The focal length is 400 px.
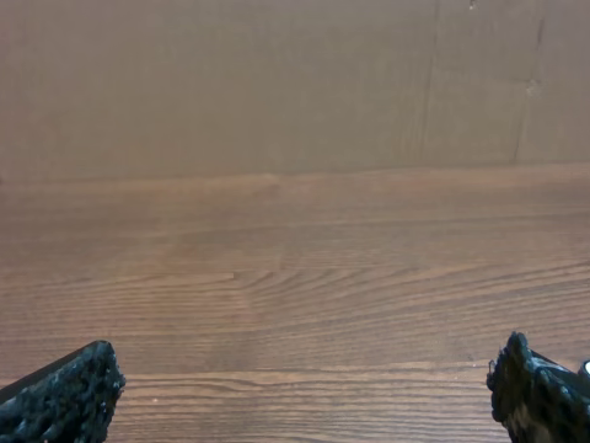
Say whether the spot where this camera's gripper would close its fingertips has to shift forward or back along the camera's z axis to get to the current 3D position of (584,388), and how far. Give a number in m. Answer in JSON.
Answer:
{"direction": "back", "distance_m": 0.027}

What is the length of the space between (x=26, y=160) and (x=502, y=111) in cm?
73.0

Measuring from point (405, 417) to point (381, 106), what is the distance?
0.436 meters

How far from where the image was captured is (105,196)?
593 millimetres

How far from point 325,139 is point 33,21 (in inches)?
16.59

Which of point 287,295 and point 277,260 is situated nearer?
point 287,295

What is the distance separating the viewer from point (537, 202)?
1.609 ft

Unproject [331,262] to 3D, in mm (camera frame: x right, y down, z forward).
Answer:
(38, 42, 411)

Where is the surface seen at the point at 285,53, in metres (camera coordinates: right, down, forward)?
(-0.012, -0.229, 0.546)

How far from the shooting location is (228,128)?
599mm

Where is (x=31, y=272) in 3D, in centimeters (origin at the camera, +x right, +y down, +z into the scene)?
(-28.1, 5.4, 43.6)

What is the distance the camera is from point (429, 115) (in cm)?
57.7

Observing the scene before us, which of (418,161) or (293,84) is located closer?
(293,84)

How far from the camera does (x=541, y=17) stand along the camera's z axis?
0.511 meters

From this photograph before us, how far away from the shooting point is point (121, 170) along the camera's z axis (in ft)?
2.097

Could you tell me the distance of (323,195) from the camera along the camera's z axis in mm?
546

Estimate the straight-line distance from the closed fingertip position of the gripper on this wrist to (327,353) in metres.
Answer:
0.226

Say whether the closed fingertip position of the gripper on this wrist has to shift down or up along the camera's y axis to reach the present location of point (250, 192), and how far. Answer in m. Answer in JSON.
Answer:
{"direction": "up", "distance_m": 0.075}

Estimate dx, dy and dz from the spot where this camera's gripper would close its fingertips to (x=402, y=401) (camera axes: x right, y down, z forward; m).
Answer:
(0.070, 0.089, 0.173)

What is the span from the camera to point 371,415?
26.2cm

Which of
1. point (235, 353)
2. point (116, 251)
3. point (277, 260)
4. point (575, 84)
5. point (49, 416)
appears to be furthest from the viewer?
point (575, 84)

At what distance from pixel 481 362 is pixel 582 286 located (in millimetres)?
147

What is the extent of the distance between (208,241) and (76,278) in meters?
0.138

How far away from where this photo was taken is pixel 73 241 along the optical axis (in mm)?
487

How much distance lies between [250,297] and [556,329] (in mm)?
262

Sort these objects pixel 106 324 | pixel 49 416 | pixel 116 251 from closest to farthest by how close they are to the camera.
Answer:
1. pixel 49 416
2. pixel 106 324
3. pixel 116 251

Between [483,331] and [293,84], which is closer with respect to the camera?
[483,331]
